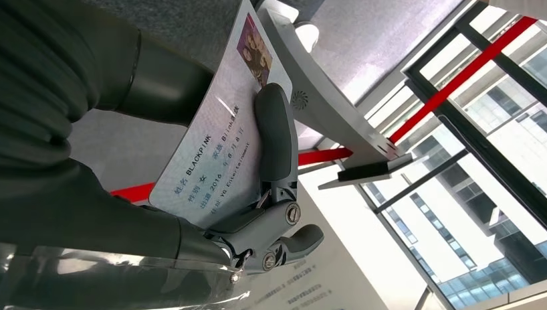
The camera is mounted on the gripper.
Need to know the nearer one: point (x=364, y=159) or point (x=460, y=63).

point (x=364, y=159)

Need to know the nearer one: point (x=396, y=256) or point (x=208, y=57).

point (x=208, y=57)

Need to know the nearer one: point (x=332, y=290) or point (x=399, y=242).

point (x=332, y=290)

I'm wondering how far point (x=208, y=57) is from point (x=460, y=63).

3.20 metres

